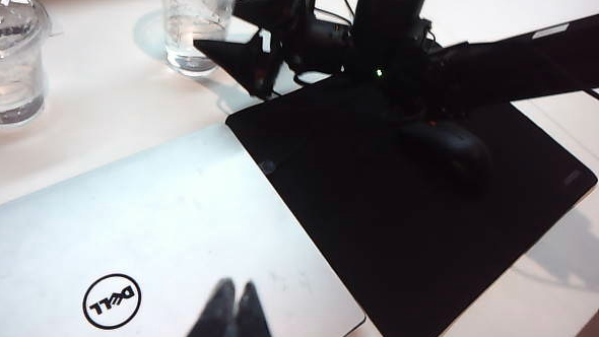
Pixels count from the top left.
how far left-right is the laptop located at column 106, row 262 relative to the hand
It comes to 13.0 centimeters to the left.
Is the cup located at column 0, row 26 left or right of the robot hand?
Left!
Question for the scene: gripper goes 16 centimeters ahead in its facing direction — is the cup located at column 0, row 26 still beyond it?
yep
Say the depth of the laptop located at column 106, row 262.
Close to 35.9 centimeters.
